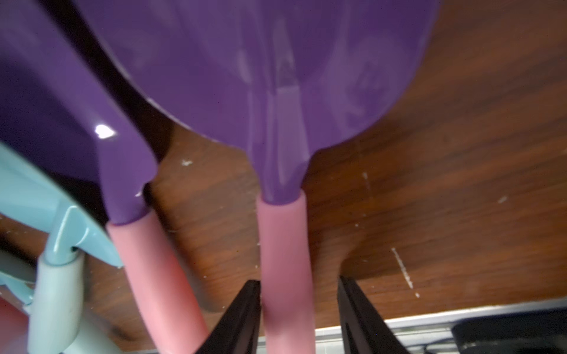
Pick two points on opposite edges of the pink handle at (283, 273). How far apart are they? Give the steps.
Actual size ≈ 2.0 cm
Edge pixels: (261, 275), (311, 272)
Size in the image = sqrt((311 - 261)^2 + (275 - 272)^2) = 50 px
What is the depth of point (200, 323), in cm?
10.8
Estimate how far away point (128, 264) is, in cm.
9.1
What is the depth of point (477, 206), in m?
0.07
